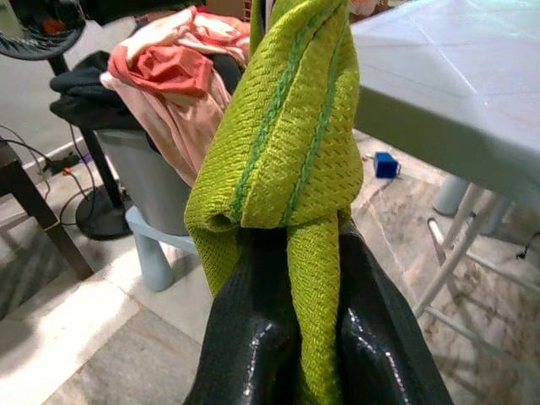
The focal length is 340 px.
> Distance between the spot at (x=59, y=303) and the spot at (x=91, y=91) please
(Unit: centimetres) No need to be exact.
approximately 73 centimeters
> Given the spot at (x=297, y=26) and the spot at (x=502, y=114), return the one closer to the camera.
the spot at (x=297, y=26)
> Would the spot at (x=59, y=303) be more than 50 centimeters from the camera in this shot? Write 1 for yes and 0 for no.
1
